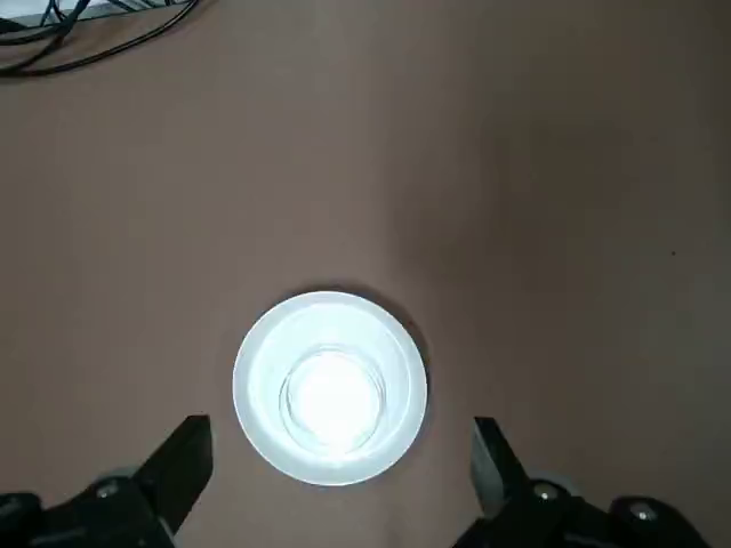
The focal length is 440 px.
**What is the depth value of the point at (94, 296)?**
454 millimeters.

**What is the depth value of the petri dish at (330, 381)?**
431 millimeters.

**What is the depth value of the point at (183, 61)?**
437 millimeters.

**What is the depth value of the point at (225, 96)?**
434 millimeters.

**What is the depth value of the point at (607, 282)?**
406 millimeters.

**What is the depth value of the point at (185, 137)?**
439 millimeters.

